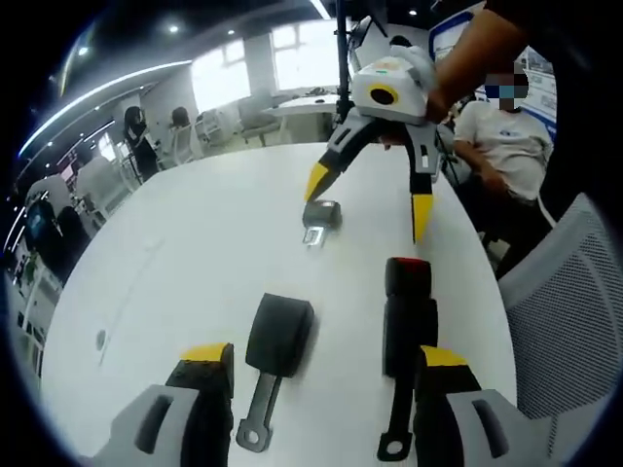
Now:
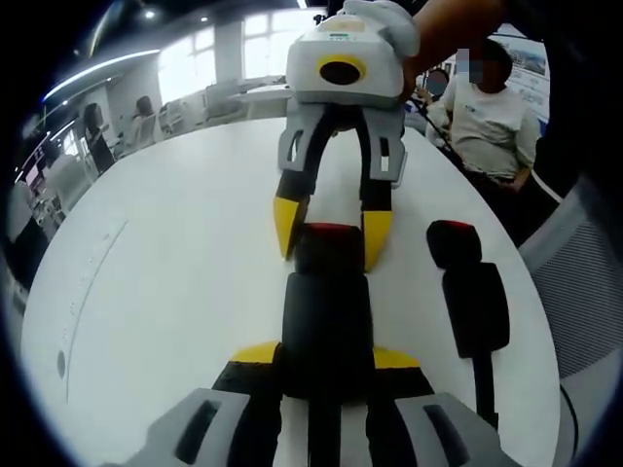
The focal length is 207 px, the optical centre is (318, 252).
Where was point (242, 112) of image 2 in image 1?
[276, 125]
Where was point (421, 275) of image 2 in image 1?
[370, 301]
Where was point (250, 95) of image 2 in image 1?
[282, 110]
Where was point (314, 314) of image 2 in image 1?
[271, 319]
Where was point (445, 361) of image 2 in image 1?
[369, 371]
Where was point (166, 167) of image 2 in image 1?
[198, 192]
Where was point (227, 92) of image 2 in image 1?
[260, 105]
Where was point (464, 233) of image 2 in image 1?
[416, 267]
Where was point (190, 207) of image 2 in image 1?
[214, 234]
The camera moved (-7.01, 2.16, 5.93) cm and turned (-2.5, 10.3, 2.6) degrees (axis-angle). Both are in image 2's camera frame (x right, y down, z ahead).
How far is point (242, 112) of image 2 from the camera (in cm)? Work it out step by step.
Same point in image 1: (276, 125)
Lens distortion: too large to triangulate
Depth by eye ≈ 210.0 cm
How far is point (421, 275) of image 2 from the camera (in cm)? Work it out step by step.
Same point in image 1: (370, 301)
Lens distortion: too large to triangulate
Depth by eye ≈ 16.3 cm
